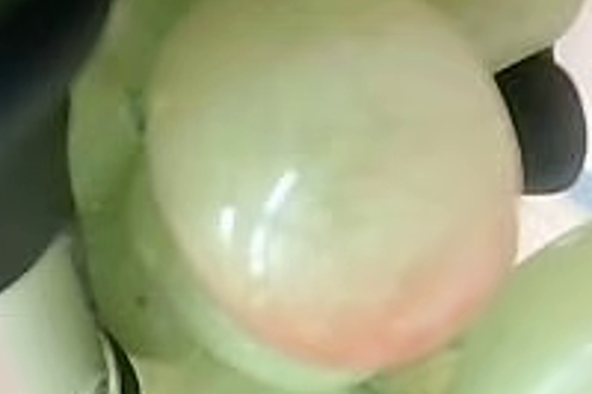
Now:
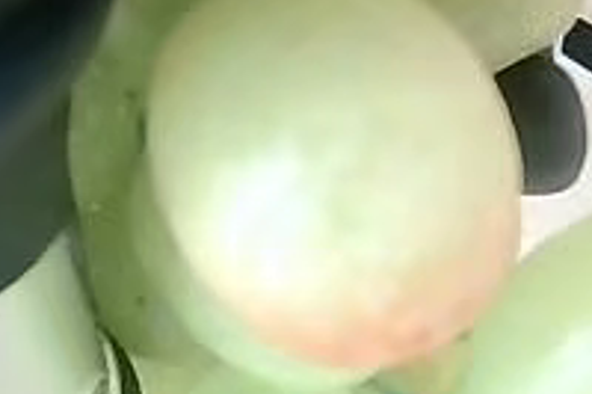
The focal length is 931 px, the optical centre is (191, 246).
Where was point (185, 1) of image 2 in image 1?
moved
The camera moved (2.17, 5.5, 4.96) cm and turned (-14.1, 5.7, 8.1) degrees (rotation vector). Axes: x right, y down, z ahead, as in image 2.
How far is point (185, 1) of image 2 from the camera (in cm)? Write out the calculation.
Match in image 1: it moved, so can't triangulate
Estimated depth ≈ 8.4 cm
